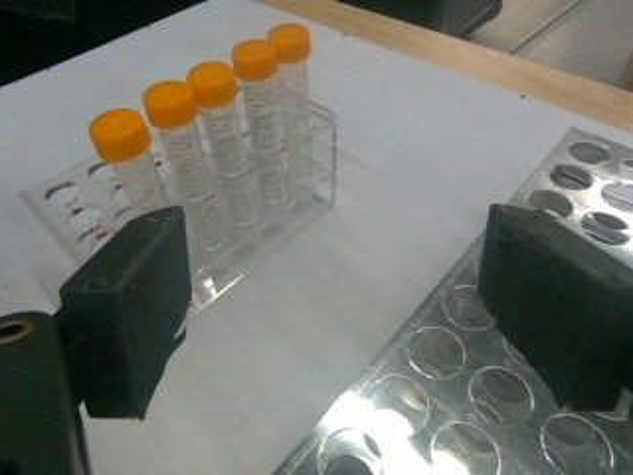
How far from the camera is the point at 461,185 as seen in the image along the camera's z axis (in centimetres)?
30.8

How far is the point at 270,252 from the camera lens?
0.273 m

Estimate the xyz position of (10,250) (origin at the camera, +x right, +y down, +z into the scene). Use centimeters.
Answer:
(-20.6, 0.9, 28.2)

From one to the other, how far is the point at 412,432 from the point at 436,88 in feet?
1.098

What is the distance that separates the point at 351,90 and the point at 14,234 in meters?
0.294

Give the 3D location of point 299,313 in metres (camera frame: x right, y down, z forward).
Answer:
(-0.010, 0.043, 0.245)

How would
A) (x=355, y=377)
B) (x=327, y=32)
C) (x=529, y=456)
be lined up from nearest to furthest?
1. (x=529, y=456)
2. (x=355, y=377)
3. (x=327, y=32)

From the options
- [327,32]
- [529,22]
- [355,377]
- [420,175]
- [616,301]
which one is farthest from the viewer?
[529,22]

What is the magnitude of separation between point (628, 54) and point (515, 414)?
2206mm

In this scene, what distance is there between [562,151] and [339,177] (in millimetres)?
147

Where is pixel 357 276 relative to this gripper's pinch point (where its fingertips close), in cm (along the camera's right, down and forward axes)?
(1.9, 1.7, 14.8)

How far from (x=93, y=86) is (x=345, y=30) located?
28.8cm

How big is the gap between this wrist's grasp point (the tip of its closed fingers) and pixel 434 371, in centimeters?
5.9

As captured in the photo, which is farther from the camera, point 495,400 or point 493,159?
point 493,159

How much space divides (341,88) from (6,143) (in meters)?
0.296

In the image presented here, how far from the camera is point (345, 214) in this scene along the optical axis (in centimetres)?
29.3

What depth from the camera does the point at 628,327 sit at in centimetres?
6.4

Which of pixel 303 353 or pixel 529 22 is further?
pixel 529 22

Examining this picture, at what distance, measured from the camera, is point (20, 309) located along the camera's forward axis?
0.835ft

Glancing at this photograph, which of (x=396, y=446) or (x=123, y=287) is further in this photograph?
(x=396, y=446)

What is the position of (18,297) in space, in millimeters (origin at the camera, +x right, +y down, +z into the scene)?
(-183, 37, 257)

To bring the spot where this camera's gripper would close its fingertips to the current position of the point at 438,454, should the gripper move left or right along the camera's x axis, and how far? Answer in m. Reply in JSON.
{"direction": "right", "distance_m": 0.030}

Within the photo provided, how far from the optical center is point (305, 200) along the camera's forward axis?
271mm

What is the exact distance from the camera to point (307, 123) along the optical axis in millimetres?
240

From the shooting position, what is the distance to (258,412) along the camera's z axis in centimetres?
20.9

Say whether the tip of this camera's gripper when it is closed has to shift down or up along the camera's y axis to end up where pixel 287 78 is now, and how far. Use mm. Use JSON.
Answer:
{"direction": "up", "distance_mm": 87}

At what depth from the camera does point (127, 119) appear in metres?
0.163
